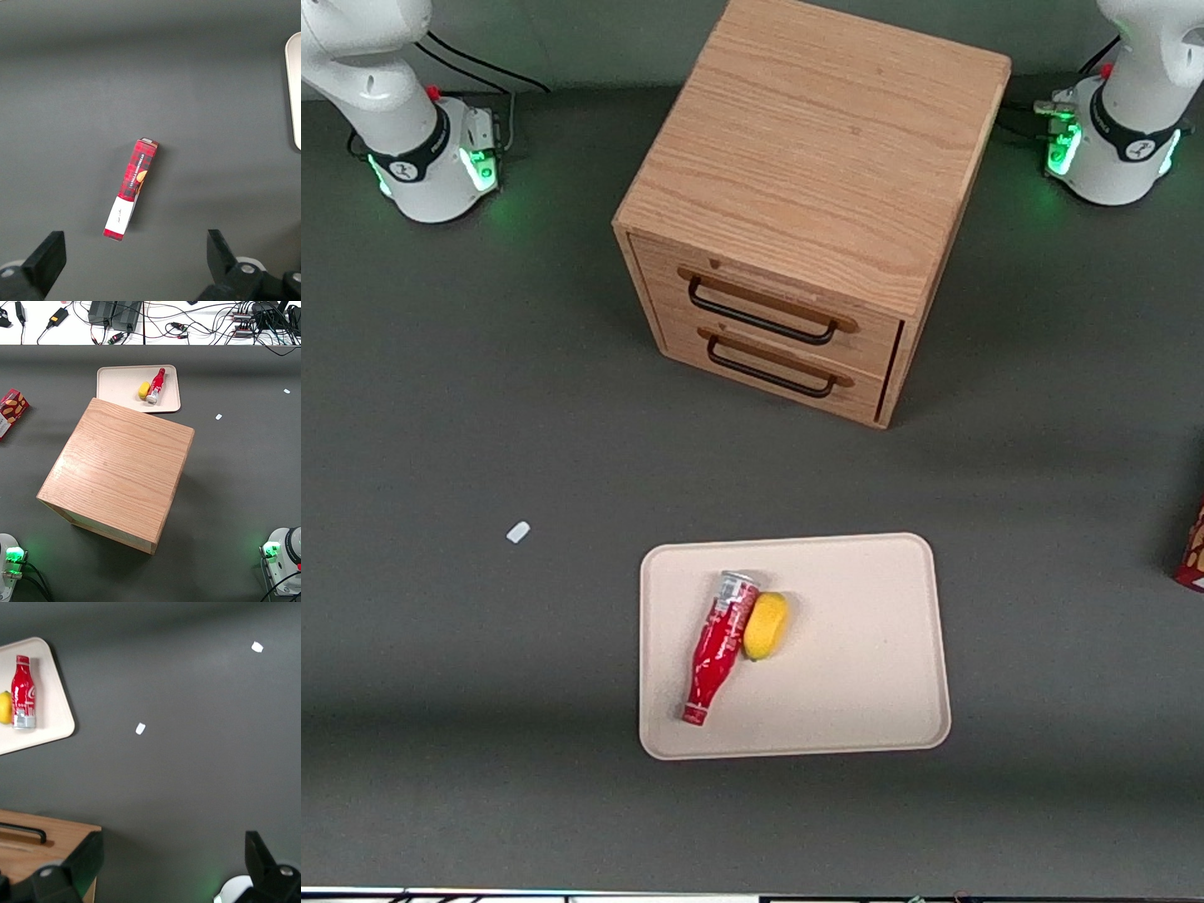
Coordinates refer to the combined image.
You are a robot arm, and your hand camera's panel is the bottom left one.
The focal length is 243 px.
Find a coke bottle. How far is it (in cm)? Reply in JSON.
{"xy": [23, 691], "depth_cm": 61.9}
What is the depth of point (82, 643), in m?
0.640
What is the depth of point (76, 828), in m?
0.693
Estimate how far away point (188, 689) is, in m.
0.657
